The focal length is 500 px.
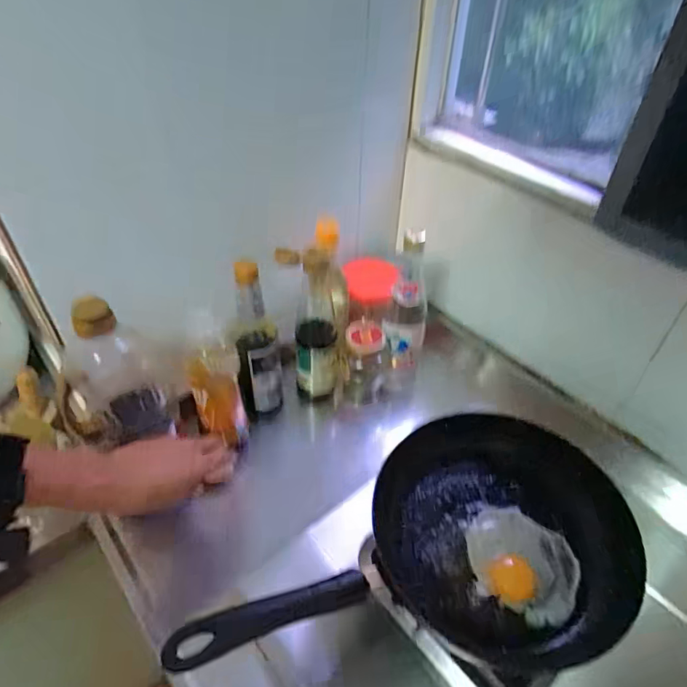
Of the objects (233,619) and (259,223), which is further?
(259,223)

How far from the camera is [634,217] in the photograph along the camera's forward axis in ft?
1.84

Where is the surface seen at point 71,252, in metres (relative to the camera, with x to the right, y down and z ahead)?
(-0.416, -0.140, 0.759)

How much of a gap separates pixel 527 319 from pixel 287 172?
0.41 m

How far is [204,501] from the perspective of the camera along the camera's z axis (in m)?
0.67

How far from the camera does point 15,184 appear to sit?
0.64 meters

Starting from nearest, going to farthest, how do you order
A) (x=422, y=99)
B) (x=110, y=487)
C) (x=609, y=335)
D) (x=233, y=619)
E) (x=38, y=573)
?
1. (x=233, y=619)
2. (x=110, y=487)
3. (x=38, y=573)
4. (x=609, y=335)
5. (x=422, y=99)

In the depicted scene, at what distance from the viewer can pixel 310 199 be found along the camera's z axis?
69.5 centimetres

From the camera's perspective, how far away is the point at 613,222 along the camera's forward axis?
1.910 ft

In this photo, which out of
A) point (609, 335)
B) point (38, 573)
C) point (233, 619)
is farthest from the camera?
point (609, 335)

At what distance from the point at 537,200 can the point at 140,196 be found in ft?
1.69

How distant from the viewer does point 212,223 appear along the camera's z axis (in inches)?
28.49

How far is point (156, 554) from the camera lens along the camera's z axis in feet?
2.11

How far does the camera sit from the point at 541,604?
1.615 feet

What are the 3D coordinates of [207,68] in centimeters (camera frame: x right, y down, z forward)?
(-10.6, -21.4, 38.7)

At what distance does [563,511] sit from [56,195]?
73.6cm

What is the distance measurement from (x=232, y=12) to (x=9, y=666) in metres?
0.71

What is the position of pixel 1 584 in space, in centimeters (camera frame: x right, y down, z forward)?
(-40.4, 28.5, 58.7)

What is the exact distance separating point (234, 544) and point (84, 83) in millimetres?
562

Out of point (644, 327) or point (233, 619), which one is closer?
point (233, 619)

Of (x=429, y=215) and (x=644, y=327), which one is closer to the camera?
(x=644, y=327)

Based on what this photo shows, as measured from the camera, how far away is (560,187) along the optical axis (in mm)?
611

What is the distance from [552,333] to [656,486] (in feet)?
0.82
